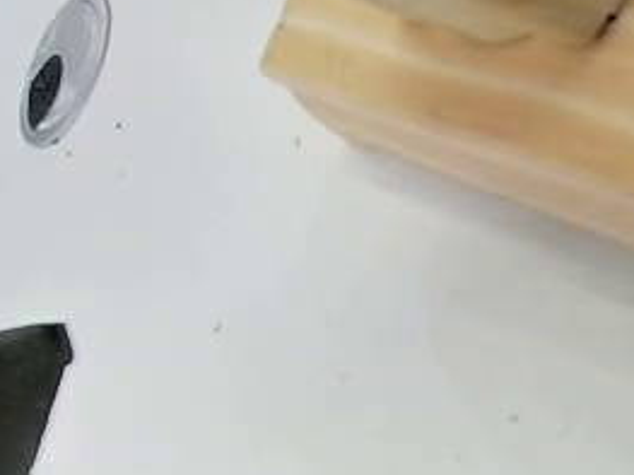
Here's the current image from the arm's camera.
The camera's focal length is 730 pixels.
Estimate how far the point at (x=114, y=56) lies from the point at (x=599, y=189) in the physical scene. (in cm) Round it. Answer in a sentence.
My estimate is 20 cm.
Find out if the point at (x=562, y=153) is farther than 5 cm from the camera
True or false?
true
Depth-wise, the point at (x=599, y=189) or the point at (x=59, y=109): which comes first? Answer in a sentence.
The point at (x=599, y=189) is closer to the camera.
I'd like the distance from the camera to the point at (x=589, y=90). (in cm) Round it. Answer in a sentence.
I'd say 8 cm.
Guess how far the point at (x=365, y=423) is from the lens. (in cm) Round it. Tell me briefly.
Roughly 13 cm from the viewpoint.
